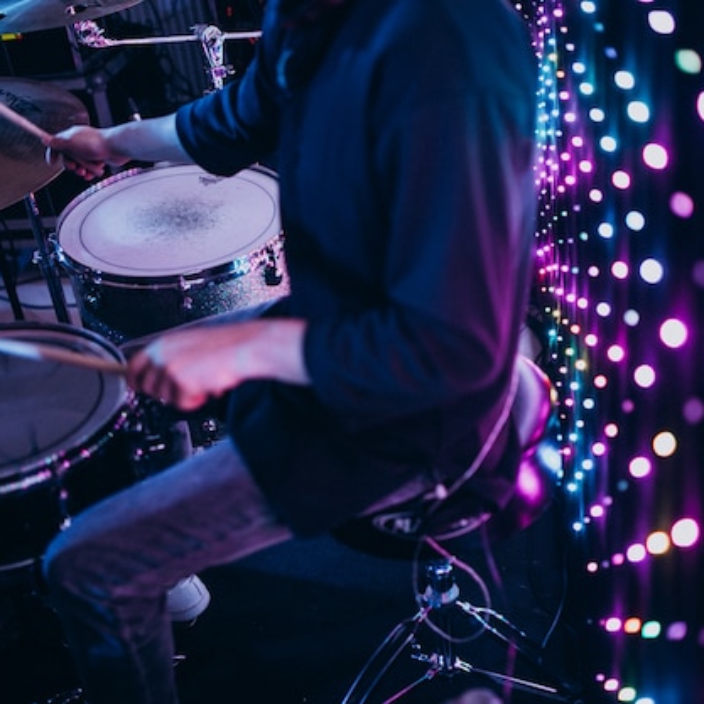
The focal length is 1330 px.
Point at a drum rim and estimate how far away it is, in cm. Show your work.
Position in the image: (164, 277)
Edge pixels: (49, 237), (282, 237)
Size in the image = 282 - 49 = 233 px
True size ~ 37.3 cm
Distance from the camera = focal length * true size / size in the image = 1330 * 37.3 / 233 = 212.9 cm
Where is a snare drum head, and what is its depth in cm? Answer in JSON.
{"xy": [17, 411], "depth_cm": 174.9}
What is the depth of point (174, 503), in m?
1.543
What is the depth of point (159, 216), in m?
2.292
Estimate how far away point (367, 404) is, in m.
1.393
